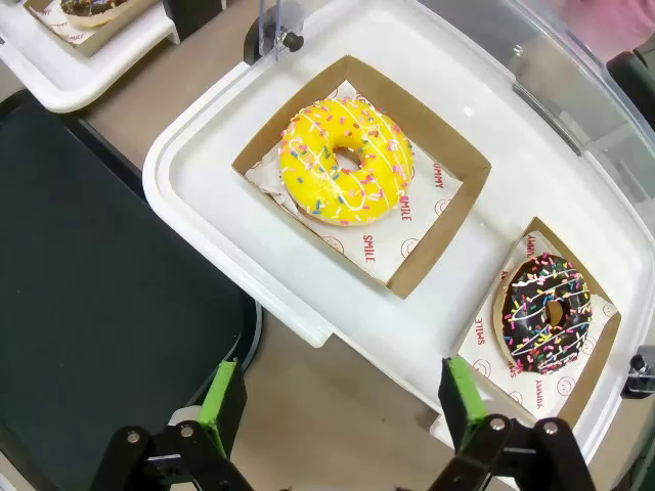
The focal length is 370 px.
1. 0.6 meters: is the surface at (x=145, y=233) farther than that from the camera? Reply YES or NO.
NO
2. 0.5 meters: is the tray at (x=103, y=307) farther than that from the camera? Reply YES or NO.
NO
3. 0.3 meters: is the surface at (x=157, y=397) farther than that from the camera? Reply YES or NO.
NO
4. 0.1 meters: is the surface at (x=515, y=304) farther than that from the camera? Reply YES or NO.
YES
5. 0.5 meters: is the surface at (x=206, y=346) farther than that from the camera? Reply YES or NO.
NO
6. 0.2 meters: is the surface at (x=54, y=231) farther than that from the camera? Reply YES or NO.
YES
